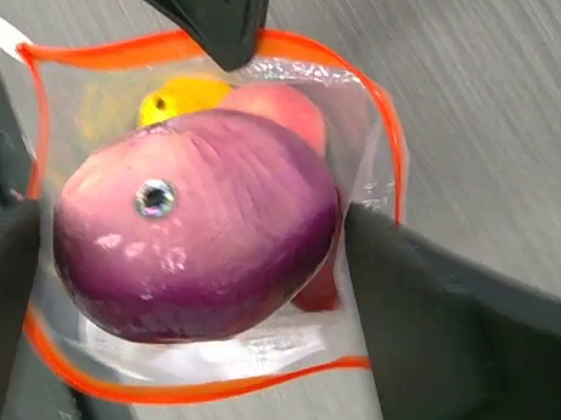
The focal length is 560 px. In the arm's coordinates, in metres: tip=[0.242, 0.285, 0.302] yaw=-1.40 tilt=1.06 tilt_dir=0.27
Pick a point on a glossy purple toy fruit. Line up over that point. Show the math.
Glossy purple toy fruit: at (200, 227)
Spot straight below the gripper: (191, 216)
Error right in the picture: about 0.007 m
Error up in the picture: about -0.003 m
Picture right, in the arm's axes = (cos(yaw), sin(yaw)) = (cos(-1.40), sin(-1.40)) = (0.170, -0.985)
Picture up, in the arm's axes = (-sin(yaw), cos(yaw)) = (0.985, 0.170)
Move = error right * picture right + error up * picture up = 0.007 * (0.170, -0.985) + (-0.003) * (0.985, 0.170) = (-0.002, -0.007) m
Goal = tip + move = (0.242, 0.285) + (-0.002, -0.007) = (0.240, 0.278) m
Length of the move = sqrt((-0.002)^2 + (-0.007)^2) = 0.007 m
Lined up before moving (within 0.02 m)? 0.007 < 0.02, so yes
